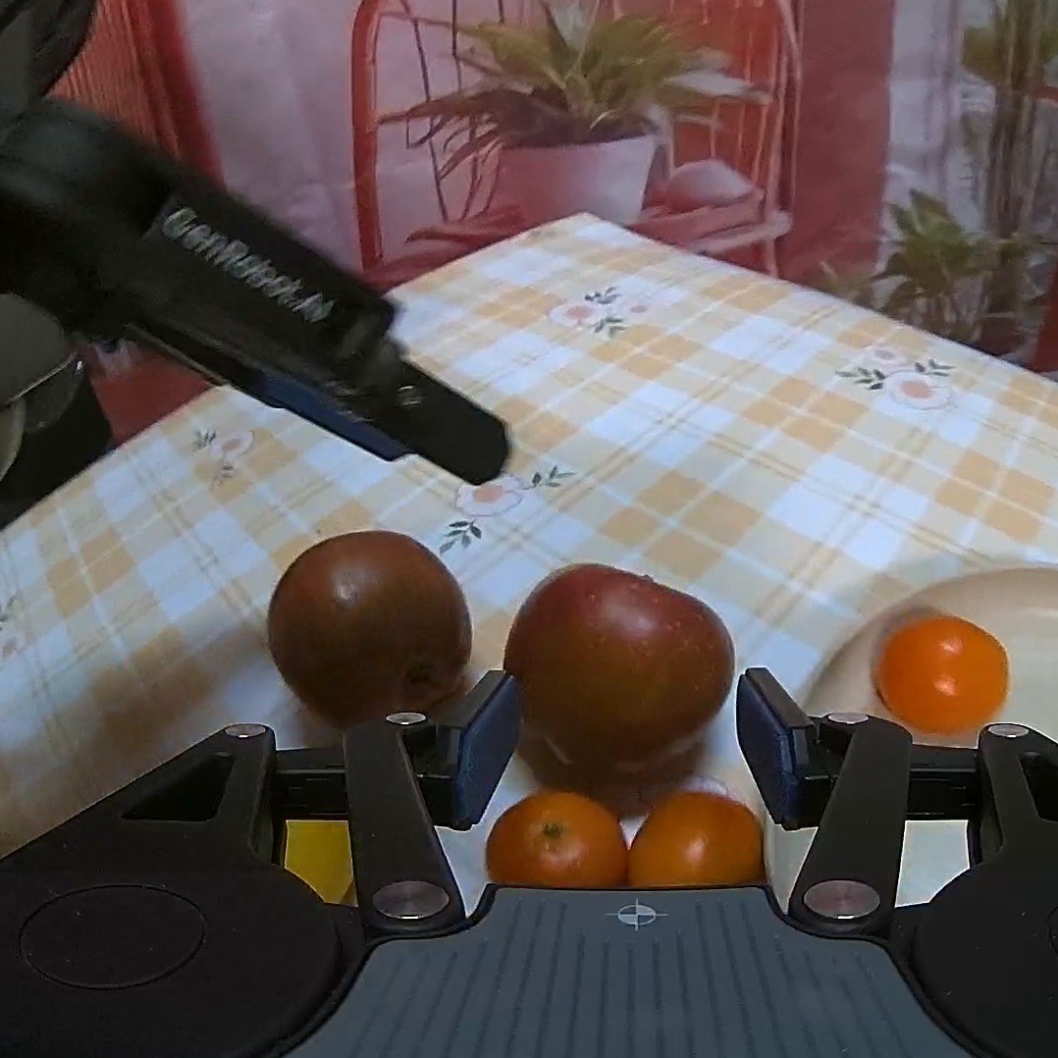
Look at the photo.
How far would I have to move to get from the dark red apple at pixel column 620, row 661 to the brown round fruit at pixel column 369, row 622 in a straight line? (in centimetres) 7.4
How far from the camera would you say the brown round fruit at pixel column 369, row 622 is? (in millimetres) 200
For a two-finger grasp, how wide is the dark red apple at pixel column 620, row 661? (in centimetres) 6.2
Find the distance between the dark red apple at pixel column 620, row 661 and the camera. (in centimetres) 18.6
